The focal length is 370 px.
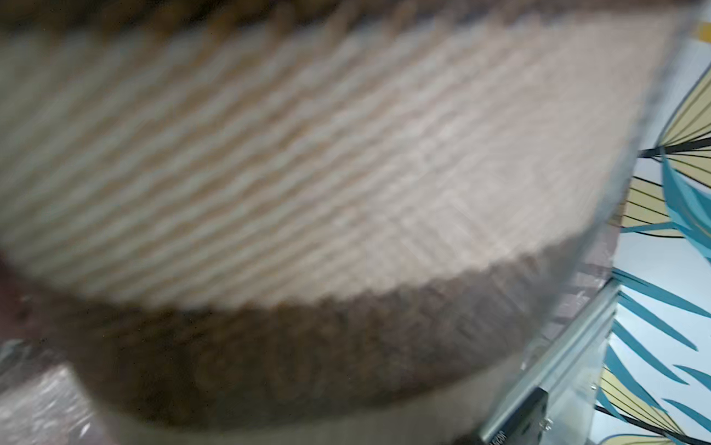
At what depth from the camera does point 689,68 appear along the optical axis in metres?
0.427

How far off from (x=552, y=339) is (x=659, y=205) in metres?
0.220

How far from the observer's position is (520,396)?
0.385 metres

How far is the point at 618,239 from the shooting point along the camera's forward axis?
1.641 ft

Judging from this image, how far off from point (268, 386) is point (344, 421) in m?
0.013

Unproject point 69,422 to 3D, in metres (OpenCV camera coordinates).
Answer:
(-0.085, 0.056, 0.103)

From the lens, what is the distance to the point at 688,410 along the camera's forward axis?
53.3cm

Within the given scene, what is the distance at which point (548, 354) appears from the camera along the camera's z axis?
409mm

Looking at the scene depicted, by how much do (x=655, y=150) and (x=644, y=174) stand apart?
0.029 meters

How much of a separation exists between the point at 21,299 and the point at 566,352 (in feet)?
1.629

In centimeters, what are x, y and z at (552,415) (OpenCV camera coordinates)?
(22.4, 20.8, 47.1)

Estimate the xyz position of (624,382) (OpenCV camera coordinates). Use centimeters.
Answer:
(37.4, 20.9, 58.5)

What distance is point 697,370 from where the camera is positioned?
1.680 ft

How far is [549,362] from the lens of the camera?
419 millimetres

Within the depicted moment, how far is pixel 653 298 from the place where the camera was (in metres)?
0.521

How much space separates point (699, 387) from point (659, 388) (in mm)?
44

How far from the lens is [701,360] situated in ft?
1.657

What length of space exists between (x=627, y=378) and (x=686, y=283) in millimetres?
165
